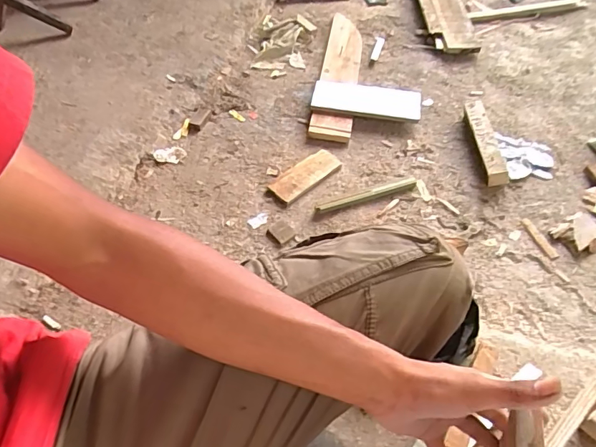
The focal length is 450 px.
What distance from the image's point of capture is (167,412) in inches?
14.25

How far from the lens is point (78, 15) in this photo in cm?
136.4

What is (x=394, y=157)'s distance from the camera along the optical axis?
3.398 feet

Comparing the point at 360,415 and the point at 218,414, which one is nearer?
the point at 218,414

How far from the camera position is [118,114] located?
1.060m

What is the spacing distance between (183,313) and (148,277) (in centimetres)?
3.7

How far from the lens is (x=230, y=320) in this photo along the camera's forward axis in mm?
340

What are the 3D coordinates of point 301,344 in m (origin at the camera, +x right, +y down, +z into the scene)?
(0.003, 0.091, 0.347)

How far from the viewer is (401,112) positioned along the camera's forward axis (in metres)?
1.081

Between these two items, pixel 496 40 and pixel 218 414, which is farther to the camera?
pixel 496 40

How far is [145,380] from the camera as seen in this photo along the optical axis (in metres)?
0.378

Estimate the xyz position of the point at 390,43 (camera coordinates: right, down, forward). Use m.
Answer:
(0.271, -0.531, 1.313)

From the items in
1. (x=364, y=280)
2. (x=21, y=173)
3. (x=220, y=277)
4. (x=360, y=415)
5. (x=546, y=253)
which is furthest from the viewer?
(x=546, y=253)

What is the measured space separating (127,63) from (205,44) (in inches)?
8.36

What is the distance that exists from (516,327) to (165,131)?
843 millimetres

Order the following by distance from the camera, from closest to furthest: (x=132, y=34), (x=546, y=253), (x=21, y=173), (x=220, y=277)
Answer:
1. (x=21, y=173)
2. (x=220, y=277)
3. (x=546, y=253)
4. (x=132, y=34)

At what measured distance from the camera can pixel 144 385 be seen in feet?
1.235

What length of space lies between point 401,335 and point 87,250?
10.66 inches

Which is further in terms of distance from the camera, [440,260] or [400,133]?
[400,133]

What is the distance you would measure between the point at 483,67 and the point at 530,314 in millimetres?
742

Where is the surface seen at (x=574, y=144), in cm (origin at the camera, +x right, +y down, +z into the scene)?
(64.8, -18.5, 104.4)

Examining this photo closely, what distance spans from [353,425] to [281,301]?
41.7 centimetres

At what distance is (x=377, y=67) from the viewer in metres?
1.249
